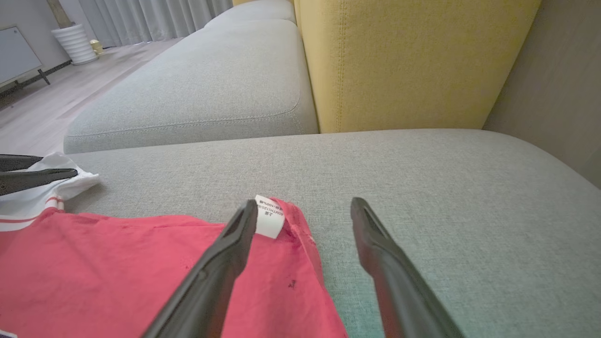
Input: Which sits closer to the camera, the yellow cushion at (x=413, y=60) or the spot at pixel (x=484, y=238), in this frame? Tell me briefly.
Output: The spot at pixel (x=484, y=238) is nearer the lens.
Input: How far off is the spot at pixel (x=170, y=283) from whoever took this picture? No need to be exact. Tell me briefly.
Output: Its depth is about 15 cm.
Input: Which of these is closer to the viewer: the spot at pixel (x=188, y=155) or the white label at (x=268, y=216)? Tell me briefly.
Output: The white label at (x=268, y=216) sits closer.
